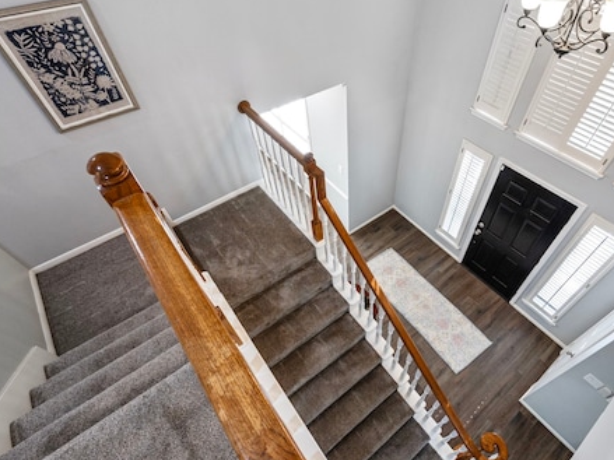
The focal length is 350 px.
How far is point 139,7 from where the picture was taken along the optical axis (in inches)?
91.7

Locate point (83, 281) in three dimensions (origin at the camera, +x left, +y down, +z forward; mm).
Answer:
(1719, 409, 3022)

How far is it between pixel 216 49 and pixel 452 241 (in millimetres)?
3874

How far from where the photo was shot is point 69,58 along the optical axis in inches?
89.7

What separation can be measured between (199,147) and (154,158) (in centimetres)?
36

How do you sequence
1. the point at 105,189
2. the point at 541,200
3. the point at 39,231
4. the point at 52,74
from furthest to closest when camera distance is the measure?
1. the point at 541,200
2. the point at 39,231
3. the point at 52,74
4. the point at 105,189

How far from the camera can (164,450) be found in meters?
1.59

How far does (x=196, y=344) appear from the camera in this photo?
4.01 feet

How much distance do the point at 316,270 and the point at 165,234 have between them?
5.03 feet

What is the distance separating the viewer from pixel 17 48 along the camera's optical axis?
2132 mm

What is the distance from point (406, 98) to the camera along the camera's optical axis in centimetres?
447

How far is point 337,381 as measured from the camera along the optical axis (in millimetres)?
2737

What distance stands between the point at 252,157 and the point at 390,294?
8.82ft

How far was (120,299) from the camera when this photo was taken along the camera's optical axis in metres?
2.91

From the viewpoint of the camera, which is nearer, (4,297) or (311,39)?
(4,297)

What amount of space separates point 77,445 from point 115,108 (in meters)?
2.01

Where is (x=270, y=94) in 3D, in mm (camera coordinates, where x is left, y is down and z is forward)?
(291, -1202, 3200)

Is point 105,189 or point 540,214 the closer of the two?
point 105,189

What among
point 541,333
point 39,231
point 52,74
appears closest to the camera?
point 52,74

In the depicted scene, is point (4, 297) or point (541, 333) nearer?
point (4, 297)

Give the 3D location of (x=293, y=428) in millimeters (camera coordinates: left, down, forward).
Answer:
(67, 1230, 2198)

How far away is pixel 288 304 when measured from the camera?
2787 mm

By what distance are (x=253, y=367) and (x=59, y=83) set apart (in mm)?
2104
